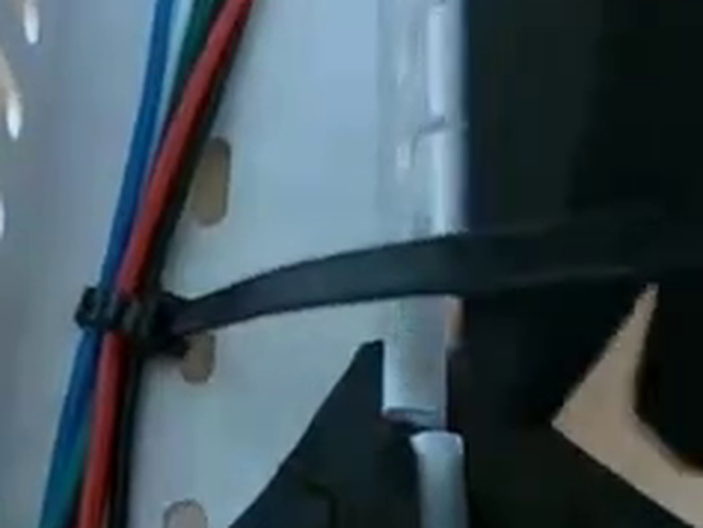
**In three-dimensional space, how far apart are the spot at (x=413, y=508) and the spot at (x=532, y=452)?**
0.015 m

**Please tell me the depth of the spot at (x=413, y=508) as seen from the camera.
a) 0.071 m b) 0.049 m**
a) 0.071 m

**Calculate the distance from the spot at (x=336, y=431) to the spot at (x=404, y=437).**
0.006 m

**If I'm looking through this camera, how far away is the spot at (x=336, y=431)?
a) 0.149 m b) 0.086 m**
b) 0.086 m

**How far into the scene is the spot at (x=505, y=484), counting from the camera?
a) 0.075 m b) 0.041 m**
a) 0.075 m

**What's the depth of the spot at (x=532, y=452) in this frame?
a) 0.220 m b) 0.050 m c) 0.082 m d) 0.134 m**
c) 0.082 m

